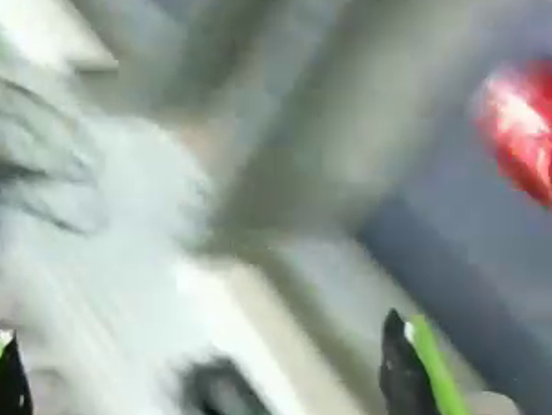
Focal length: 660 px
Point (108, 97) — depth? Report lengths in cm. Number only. 36.1
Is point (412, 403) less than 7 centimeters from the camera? No.
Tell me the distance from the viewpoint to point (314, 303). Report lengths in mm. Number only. 347
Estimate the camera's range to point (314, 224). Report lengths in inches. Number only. 14.1
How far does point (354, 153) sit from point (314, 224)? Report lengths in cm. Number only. 4.6
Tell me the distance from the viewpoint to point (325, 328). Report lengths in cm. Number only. 33.6
